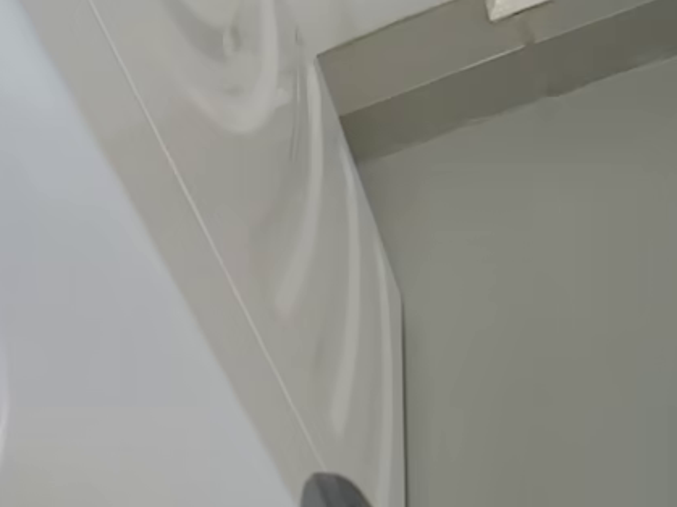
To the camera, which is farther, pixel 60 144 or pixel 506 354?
pixel 506 354

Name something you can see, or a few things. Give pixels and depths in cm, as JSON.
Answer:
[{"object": "washing machine", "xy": [120, 273], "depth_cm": 30.9}]

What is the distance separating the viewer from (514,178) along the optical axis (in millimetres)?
997

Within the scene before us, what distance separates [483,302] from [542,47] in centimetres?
39.9

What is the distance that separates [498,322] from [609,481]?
21.8 cm

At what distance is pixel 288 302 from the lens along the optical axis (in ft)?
1.504

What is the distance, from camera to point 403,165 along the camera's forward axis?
112.0cm

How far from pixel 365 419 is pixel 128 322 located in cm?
28.9

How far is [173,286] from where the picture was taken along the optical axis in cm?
31.4

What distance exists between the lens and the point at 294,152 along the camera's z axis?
57.1 cm

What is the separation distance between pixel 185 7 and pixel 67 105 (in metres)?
0.158

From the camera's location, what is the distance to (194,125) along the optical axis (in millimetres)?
382

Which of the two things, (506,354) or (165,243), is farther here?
(506,354)

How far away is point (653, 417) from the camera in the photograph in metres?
0.649

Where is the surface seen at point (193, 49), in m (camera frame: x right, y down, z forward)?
(-0.073, -0.099, 0.414)

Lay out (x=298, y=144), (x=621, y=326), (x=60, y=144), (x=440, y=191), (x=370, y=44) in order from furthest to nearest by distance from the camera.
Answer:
(x=370, y=44)
(x=440, y=191)
(x=621, y=326)
(x=298, y=144)
(x=60, y=144)

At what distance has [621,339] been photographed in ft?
2.392

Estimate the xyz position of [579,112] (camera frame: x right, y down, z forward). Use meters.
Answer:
(0.261, -0.152, 1.065)
